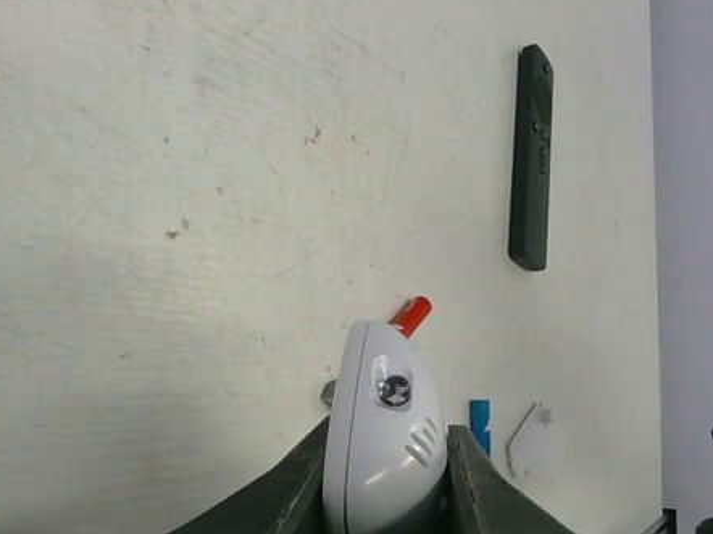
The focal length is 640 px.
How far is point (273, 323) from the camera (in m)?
0.228
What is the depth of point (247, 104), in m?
0.219
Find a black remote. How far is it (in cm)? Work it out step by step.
Location: (529, 178)
Endpoints: (526, 268), (536, 46)
Span in the image = √((536 - 526)² + (268 - 46)²) = 222 px
Physical span ≈ 15.2 cm
Depth = focal length · physical span / span in the image = 640 · 15.2 / 222 = 43.8 cm
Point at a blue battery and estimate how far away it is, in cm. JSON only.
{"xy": [479, 407], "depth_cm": 35.3}
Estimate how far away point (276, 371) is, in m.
0.229
